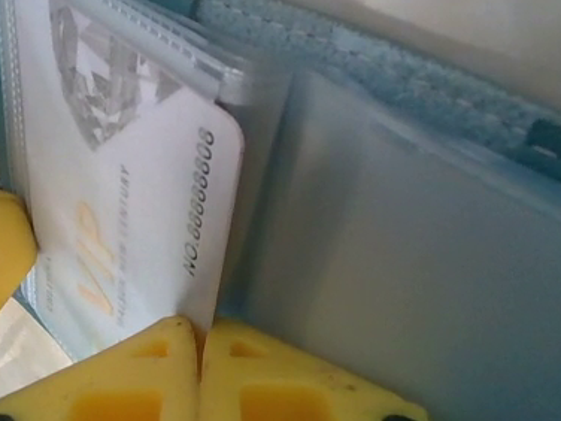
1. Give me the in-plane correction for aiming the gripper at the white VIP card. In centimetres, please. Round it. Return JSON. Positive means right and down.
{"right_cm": -1, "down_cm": -3}
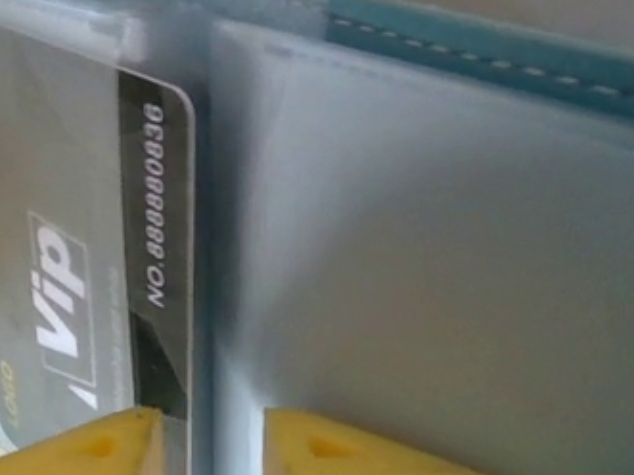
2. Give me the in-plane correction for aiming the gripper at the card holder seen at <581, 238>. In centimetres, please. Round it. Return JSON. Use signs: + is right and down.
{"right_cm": 3, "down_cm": -4}
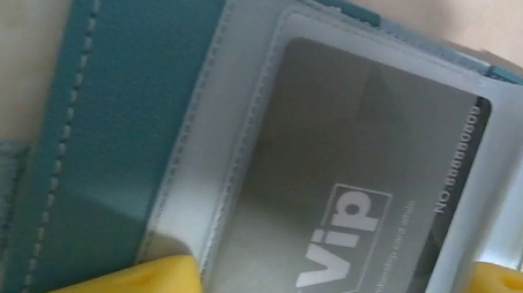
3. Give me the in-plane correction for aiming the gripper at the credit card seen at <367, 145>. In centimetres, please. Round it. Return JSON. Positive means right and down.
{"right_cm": 1, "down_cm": -2}
